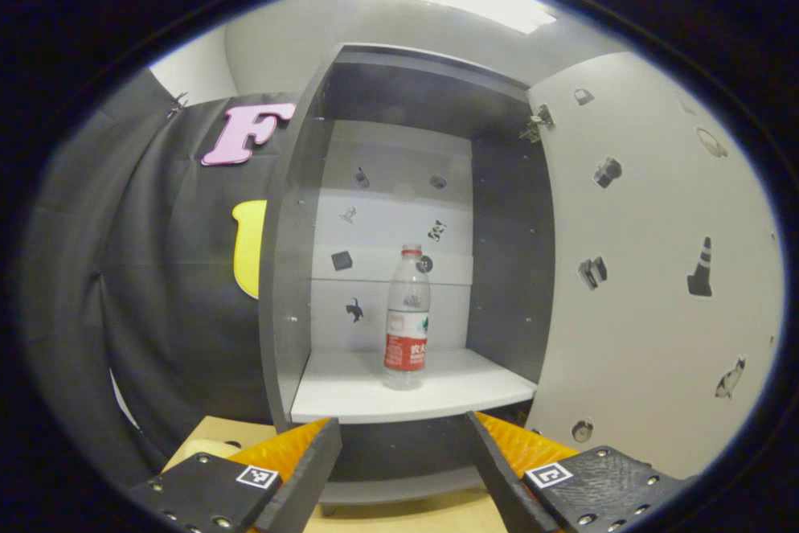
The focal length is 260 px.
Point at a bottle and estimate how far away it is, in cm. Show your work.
Position in the image: (411, 286)
Opposite edges: (387, 315), (428, 318)
Apparent size = sqrt((428 - 387)^2 + (318 - 315)^2) = 41 px
Actual size ≈ 5.7 cm
Distance from the camera = focal length * actual size / apparent size = 260 * 5.7 / 41 = 36.1 cm
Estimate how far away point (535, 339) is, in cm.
36.6
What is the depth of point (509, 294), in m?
0.453
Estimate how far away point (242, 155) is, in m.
0.586
